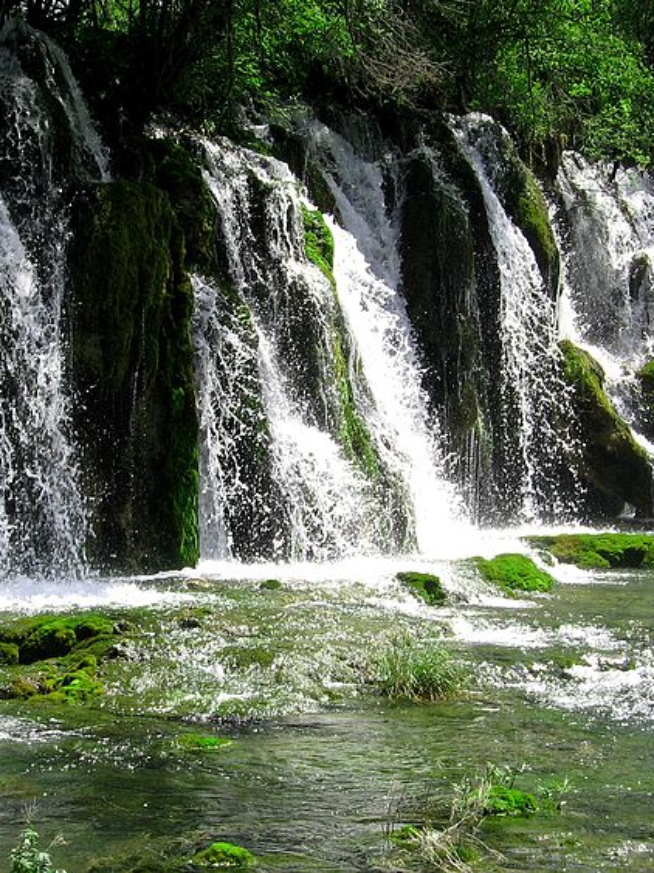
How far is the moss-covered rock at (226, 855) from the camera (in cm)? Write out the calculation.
Edge pixels: (192, 856), (254, 859)
Actual size ≈ 32.1 cm
Size in the image = √((254 - 192)² + (859 - 856)²) = 62 px
Focal length ≈ 1280 px
Depth = focal length × actual size / size in the image = 1280 × 32.1 / 62 = 662.7 cm
